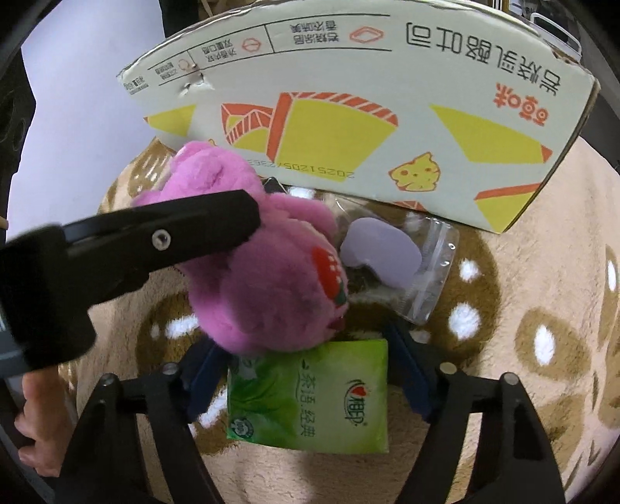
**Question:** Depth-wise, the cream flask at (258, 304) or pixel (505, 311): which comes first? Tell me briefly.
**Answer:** This photo doesn't show any cream flask.

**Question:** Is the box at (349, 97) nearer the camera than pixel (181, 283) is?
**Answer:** yep

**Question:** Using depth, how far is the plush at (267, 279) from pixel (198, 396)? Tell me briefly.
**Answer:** roughly 5.0 cm

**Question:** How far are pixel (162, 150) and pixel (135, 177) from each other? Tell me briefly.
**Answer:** Around 5.1 cm, point to point.

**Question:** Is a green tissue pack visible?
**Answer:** yep

